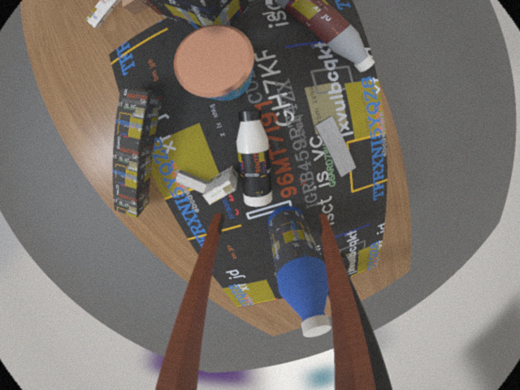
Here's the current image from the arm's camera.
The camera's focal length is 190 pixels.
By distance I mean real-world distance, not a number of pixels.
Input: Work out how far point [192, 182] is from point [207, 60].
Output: about 19 cm
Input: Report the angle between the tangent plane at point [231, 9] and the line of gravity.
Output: about 0°
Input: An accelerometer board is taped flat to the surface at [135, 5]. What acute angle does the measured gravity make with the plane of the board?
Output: about 1°
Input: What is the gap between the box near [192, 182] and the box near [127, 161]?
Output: about 5 cm
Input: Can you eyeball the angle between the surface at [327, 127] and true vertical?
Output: about 90°
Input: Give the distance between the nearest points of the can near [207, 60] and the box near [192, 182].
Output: about 12 cm
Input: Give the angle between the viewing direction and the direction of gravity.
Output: about 27°
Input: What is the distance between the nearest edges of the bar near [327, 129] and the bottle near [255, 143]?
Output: about 8 cm
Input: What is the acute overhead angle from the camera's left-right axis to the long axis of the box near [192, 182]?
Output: about 27°
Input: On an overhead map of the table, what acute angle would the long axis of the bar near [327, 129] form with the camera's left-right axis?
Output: about 56°
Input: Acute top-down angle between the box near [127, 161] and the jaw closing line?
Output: about 70°
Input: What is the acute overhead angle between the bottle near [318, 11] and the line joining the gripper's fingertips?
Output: about 42°
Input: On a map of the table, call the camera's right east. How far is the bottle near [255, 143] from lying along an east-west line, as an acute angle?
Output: about 85°
